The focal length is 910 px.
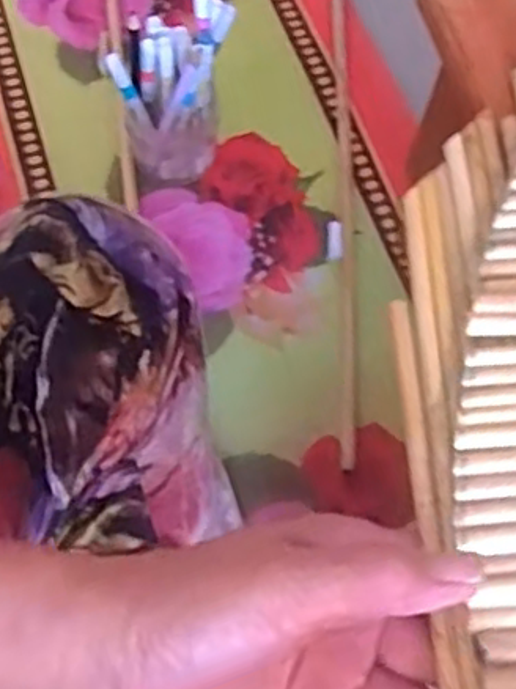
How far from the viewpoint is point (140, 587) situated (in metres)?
0.304

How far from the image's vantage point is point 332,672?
0.333 meters

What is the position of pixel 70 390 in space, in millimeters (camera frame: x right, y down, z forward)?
(-85, 20, 422)

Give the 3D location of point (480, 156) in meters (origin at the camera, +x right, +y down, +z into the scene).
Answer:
(0.095, -0.081, 0.381)

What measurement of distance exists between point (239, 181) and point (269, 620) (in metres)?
0.404

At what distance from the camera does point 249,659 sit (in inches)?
11.71

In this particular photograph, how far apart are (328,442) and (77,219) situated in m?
0.214

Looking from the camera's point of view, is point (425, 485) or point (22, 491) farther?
point (22, 491)

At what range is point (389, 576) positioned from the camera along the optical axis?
292 mm

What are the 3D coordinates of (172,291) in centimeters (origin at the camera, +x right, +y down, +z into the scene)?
(-4.4, -2.8, 46.5)

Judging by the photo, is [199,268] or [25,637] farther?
[199,268]

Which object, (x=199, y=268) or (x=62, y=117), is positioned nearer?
(x=199, y=268)

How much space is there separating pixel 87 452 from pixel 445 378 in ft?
0.582

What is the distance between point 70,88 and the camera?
0.662 metres

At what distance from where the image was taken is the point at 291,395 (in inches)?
22.76

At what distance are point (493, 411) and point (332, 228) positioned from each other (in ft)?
0.985

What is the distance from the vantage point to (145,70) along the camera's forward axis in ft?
1.758

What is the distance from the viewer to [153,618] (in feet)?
0.976

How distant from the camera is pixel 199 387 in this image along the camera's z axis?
477 mm

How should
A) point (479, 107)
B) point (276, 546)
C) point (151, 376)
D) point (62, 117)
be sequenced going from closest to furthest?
1. point (276, 546)
2. point (479, 107)
3. point (151, 376)
4. point (62, 117)

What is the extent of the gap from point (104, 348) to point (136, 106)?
19.8 cm

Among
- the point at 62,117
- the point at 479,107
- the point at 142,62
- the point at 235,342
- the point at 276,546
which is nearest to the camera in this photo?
the point at 276,546

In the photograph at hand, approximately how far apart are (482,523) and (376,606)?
5.1 centimetres
